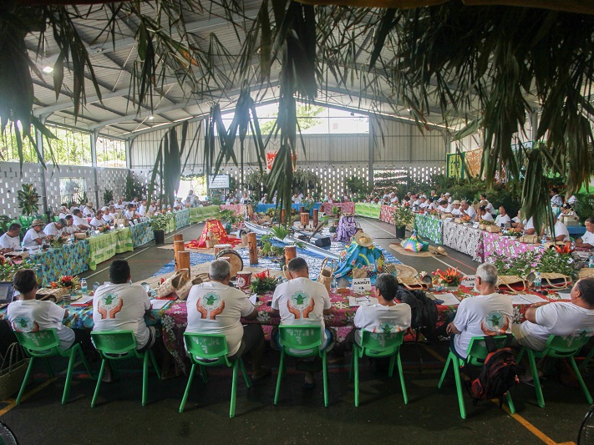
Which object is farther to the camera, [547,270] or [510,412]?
[547,270]

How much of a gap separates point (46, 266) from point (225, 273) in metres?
4.86

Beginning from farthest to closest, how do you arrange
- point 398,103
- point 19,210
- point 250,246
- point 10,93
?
point 19,210 > point 250,246 > point 398,103 > point 10,93

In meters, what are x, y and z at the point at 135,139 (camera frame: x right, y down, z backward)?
(-9.88, -5.12, -25.41)

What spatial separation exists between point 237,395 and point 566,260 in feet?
12.0

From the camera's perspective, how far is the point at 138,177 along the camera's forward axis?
2507cm

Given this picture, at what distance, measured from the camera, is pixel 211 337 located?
3122 millimetres

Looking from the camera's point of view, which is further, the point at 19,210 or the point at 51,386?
the point at 19,210

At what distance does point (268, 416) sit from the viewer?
3244mm

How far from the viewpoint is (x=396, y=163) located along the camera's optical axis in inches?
1007

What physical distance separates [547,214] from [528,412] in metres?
2.10

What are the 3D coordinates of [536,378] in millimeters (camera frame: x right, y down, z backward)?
(1906, 1242, -3301)

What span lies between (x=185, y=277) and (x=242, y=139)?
3.29m

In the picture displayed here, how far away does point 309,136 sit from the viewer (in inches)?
992

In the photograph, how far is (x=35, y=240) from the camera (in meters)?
7.52

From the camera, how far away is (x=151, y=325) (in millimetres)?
3723

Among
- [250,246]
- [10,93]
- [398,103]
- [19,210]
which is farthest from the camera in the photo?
[19,210]

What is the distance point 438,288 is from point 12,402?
13.2ft

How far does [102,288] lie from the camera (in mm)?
3498

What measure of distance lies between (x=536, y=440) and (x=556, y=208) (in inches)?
378

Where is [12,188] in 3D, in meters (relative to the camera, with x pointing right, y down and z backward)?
(-9.59, -1.16, -14.00)

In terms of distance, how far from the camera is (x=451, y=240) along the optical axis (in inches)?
418

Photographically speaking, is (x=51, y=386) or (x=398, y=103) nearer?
(x=398, y=103)
